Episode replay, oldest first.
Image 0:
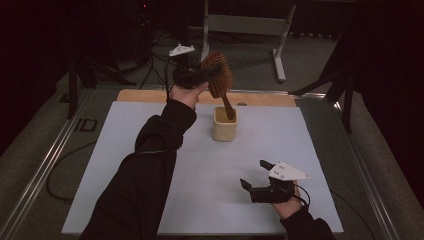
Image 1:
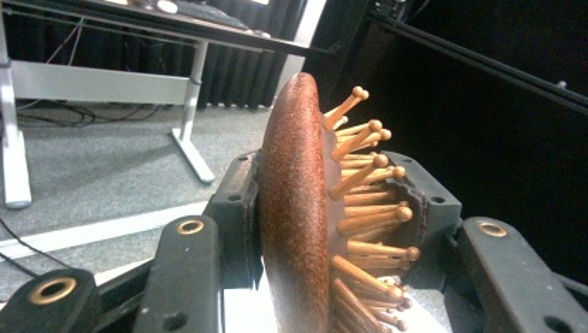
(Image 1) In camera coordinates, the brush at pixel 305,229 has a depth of 0.073 metres.
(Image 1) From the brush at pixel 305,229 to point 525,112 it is 1.119 metres.
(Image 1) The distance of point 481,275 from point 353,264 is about 0.034 metres.
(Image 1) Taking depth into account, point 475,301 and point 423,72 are 1.253 metres apart.
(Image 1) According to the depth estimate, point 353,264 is 0.088 metres from the camera.
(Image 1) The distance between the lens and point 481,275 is 0.062 metres.
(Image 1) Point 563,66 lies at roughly 0.873 metres from the camera.
